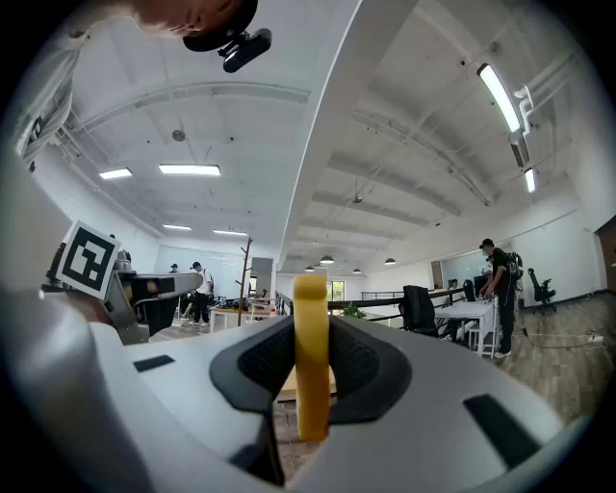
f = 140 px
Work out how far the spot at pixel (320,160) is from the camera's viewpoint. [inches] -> 44.2
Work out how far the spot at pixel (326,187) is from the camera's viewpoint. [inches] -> 149.4
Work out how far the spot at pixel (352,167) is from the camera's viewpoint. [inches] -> 113.4
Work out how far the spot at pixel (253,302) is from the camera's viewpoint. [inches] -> 94.4
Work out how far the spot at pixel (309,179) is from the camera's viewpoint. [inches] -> 53.4
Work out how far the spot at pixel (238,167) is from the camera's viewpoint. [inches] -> 118.2
